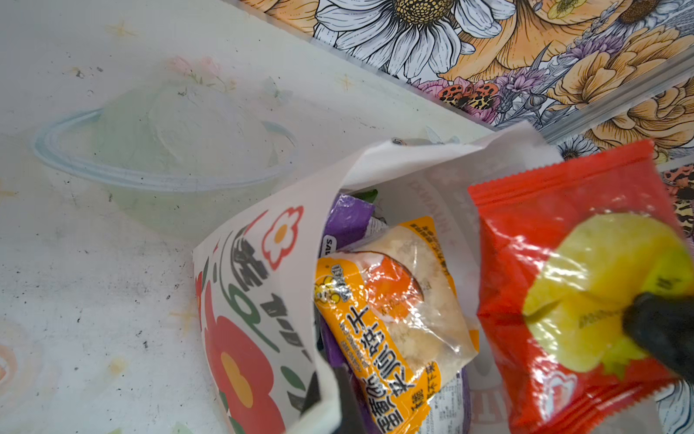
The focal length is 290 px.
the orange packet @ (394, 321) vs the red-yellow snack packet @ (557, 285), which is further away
The farther one is the orange packet.
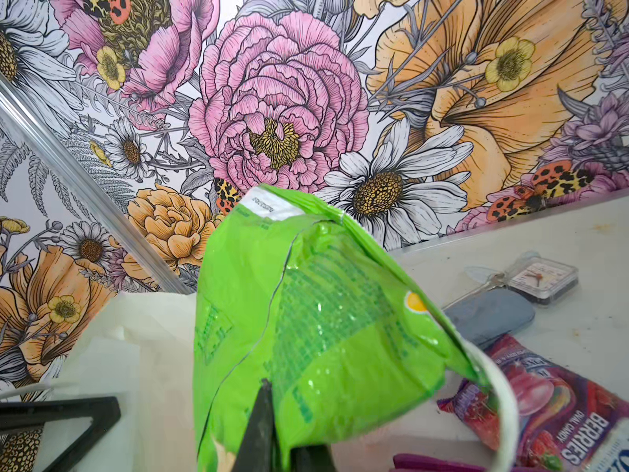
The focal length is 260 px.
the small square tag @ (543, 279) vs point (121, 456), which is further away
The farther one is the small square tag @ (543, 279).
